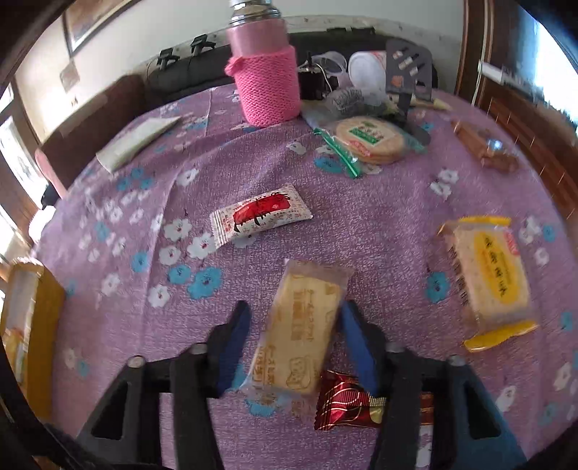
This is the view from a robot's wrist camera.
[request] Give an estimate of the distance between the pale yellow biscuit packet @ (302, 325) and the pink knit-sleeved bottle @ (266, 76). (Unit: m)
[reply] About 0.251 meters.
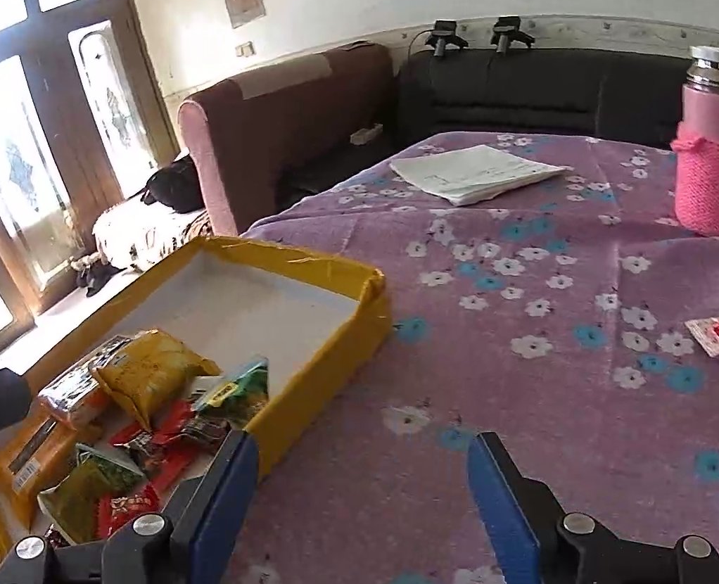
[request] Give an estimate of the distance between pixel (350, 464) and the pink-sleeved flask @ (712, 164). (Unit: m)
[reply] About 0.398 meters.
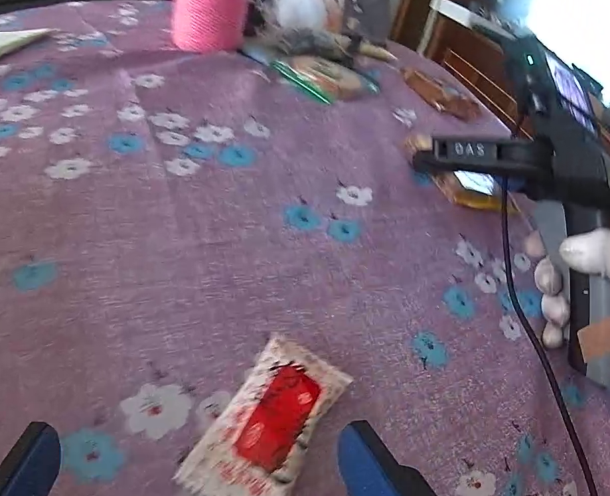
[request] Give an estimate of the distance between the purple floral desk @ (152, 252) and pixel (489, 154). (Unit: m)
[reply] About 0.209 meters.
